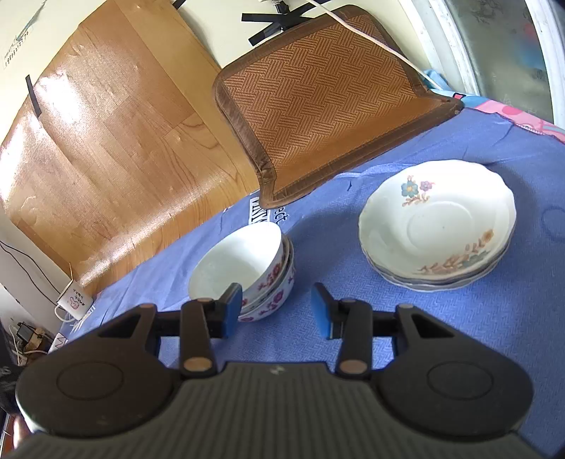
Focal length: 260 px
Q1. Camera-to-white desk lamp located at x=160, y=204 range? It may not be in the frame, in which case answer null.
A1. null

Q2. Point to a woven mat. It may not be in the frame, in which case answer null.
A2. x=317, y=105

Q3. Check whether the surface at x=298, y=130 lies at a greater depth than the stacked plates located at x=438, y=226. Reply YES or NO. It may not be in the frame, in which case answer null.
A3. YES.

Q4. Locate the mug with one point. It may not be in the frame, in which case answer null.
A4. x=72, y=301

